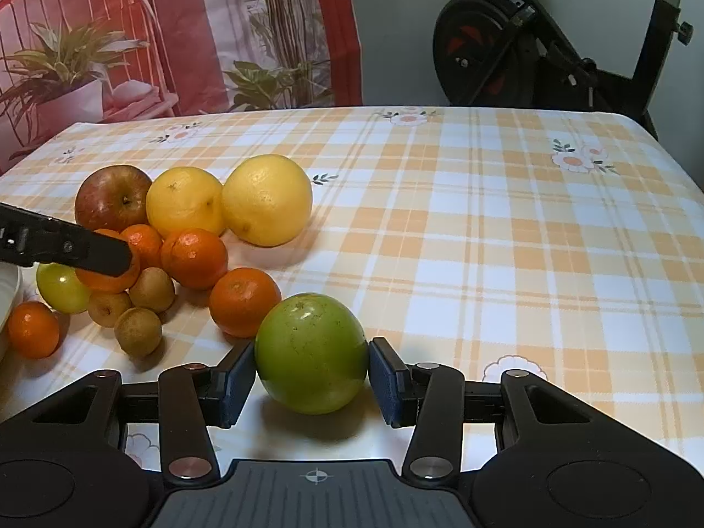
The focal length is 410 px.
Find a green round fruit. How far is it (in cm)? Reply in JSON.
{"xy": [311, 351], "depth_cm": 12.6}
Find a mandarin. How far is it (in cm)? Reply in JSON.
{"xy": [33, 328], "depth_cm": 20.2}
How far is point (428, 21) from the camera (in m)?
1.322
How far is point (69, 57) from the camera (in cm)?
62.1
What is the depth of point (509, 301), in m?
0.195
